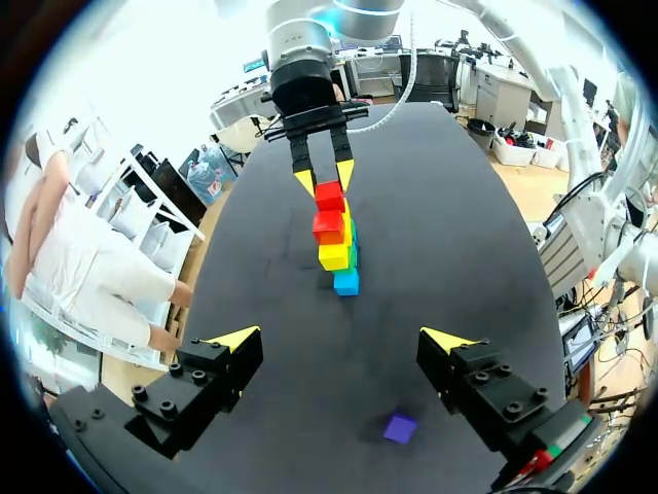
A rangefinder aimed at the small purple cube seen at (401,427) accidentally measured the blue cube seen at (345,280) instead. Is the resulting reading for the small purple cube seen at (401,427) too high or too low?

too high

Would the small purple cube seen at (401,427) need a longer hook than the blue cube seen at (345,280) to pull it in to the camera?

no

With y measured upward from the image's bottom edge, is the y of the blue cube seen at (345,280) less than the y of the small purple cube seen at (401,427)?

no

